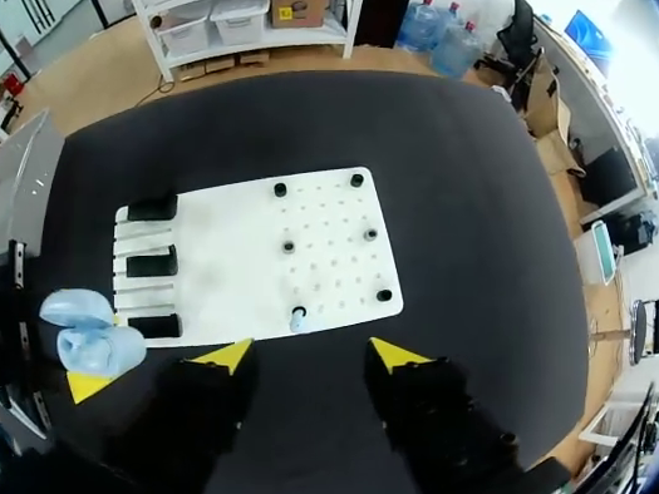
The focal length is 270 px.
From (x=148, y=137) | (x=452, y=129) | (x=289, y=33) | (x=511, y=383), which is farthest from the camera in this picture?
(x=289, y=33)

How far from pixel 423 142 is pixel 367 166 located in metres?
0.094

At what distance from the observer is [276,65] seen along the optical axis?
1.300m

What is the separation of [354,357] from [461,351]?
0.392 feet

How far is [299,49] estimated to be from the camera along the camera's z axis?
53.62 inches

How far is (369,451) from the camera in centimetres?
20.7

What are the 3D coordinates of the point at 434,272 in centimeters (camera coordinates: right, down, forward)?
(11.1, 2.7, 26.5)

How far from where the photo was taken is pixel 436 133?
0.319 metres

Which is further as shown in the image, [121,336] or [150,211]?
[150,211]

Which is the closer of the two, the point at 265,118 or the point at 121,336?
the point at 121,336

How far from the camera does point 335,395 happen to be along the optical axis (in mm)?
222

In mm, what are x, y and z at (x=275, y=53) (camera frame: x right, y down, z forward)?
(-330, -1236, 1333)

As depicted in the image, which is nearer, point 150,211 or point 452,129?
point 150,211

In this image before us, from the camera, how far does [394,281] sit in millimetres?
253

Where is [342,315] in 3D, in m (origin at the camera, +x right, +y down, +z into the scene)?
(0.012, 0.063, 0.239)

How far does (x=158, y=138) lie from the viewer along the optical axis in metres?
0.273

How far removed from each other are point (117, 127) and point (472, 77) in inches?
87.68

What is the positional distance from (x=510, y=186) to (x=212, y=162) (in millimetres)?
399

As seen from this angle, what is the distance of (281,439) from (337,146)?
320 millimetres

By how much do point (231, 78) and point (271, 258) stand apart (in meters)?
1.502

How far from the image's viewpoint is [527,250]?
29.0cm

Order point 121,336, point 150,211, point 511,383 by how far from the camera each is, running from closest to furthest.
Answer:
1. point 121,336
2. point 150,211
3. point 511,383

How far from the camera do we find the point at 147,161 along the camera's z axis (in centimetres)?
26.4
